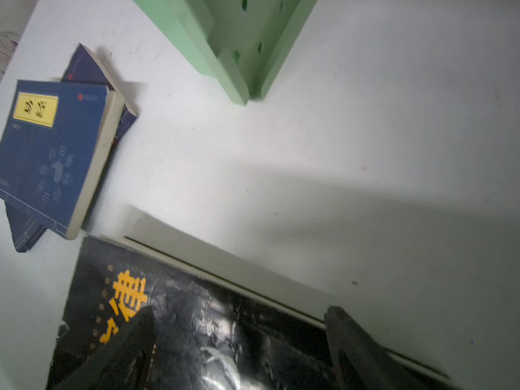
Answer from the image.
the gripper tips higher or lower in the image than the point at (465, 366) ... higher
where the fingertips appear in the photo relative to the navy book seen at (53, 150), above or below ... below
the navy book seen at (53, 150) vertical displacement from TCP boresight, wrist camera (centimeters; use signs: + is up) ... 2.4
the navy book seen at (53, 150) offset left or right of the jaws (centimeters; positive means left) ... 18.3
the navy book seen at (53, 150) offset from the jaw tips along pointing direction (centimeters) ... 15.4
